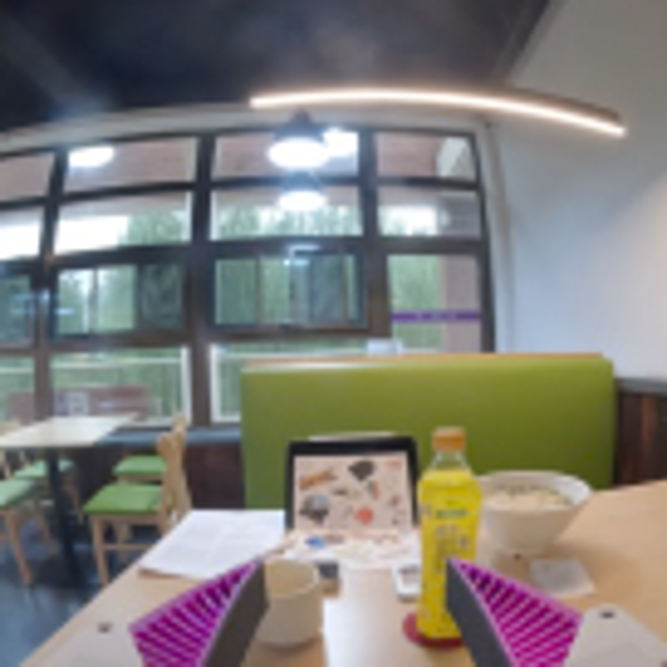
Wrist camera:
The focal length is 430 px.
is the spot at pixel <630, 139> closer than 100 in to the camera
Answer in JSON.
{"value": true}
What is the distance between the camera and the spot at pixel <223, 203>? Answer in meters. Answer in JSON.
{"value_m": 3.312}
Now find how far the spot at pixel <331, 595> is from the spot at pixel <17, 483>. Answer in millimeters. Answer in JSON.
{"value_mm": 2425}
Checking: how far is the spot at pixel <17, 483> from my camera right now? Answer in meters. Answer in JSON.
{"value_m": 1.899}
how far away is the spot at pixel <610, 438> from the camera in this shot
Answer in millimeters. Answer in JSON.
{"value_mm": 1290}
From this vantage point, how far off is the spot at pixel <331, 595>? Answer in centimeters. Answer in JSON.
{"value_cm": 46.9}
